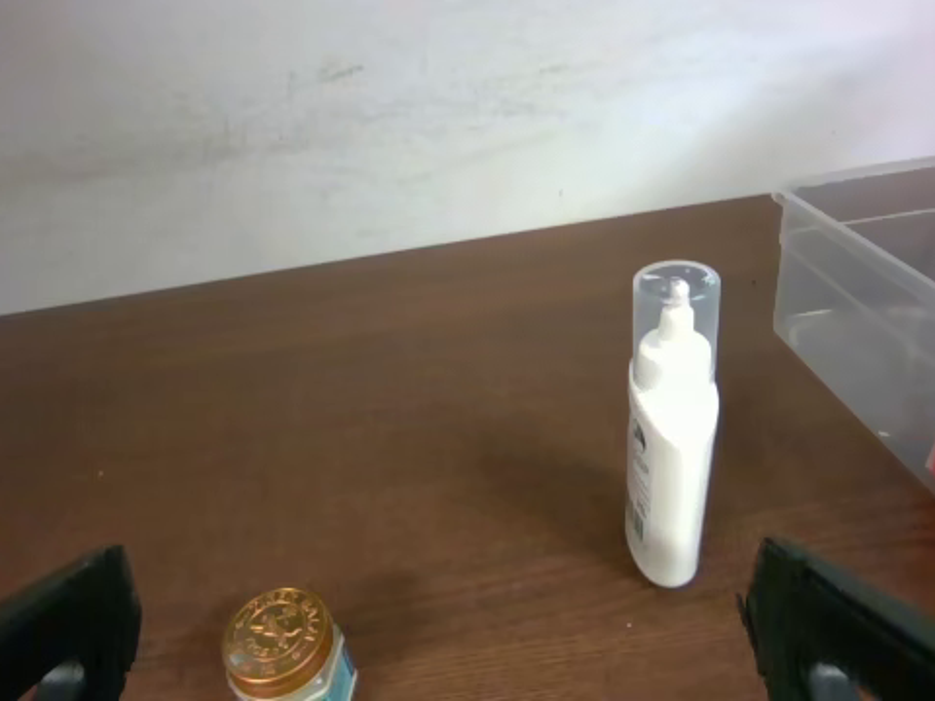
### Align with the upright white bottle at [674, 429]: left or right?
right

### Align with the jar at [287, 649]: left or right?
left

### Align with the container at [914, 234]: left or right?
right

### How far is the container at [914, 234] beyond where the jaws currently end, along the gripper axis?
32.4 cm

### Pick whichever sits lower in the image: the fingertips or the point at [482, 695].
the point at [482, 695]

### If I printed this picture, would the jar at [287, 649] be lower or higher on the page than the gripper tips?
lower

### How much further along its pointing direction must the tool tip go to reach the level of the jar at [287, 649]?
8.0 cm

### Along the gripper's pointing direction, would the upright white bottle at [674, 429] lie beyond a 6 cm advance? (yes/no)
yes

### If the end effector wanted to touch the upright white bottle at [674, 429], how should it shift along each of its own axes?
right: 8.1 cm / down: 5.1 cm / forward: 11.9 cm

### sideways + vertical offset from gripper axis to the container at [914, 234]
right: 29.9 cm / down: 3.7 cm

